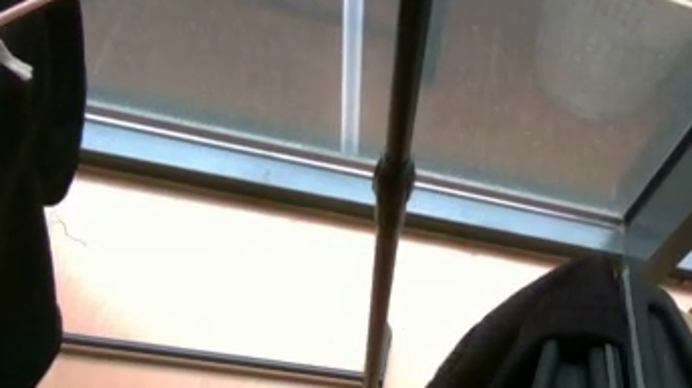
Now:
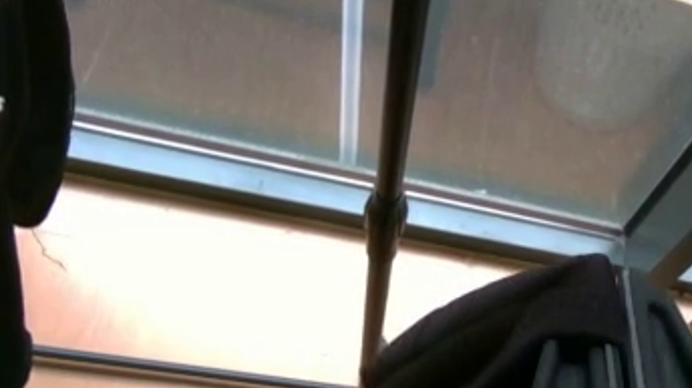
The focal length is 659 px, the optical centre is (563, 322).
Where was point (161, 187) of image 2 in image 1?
[169, 178]
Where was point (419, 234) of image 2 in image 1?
[421, 222]
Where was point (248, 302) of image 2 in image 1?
[255, 290]
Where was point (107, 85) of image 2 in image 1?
[117, 76]
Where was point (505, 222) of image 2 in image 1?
[507, 211]
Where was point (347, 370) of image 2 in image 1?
[351, 356]
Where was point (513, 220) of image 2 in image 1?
[515, 209]
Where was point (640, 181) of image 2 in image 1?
[639, 171]
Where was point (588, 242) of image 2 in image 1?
[588, 230]
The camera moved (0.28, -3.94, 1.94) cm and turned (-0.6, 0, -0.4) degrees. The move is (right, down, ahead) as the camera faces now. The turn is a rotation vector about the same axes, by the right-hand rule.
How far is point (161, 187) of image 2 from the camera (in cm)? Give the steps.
In image 1: (169, 178)
Lens distortion: small
With the camera's turn undone = (169, 178) rotated by (0.6, 0, 0.4) degrees = (169, 168)
Parallax in y = 168 - 187 = -19 px
Pixels from centre = 168 - 322 = -154 px
Depth = (focal length · move down - pixels from centre · move ahead) / parallax = (659 · (-3.94) - (-154) · 1.94) / (-19) = (-2596.46 - (-298.76)) / (-19) = -2297.7 / (-19) = 120.9 cm
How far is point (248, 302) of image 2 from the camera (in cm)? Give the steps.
In image 1: (255, 290)
Lens distortion: small
With the camera's turn undone = (255, 290) rotated by (0.6, 0, 0.4) degrees = (255, 281)
Parallax in y = 281 - 302 = -21 px
Pixels from centre = 281 - 322 = -41 px
Depth = (focal length · move down - pixels from centre · move ahead) / parallax = (659 · (-3.94) - (-41) · 1.94) / (-21) = (-2596.46 - (-79.54)) / (-21) = -2516.92 / (-21) = 119.9 cm
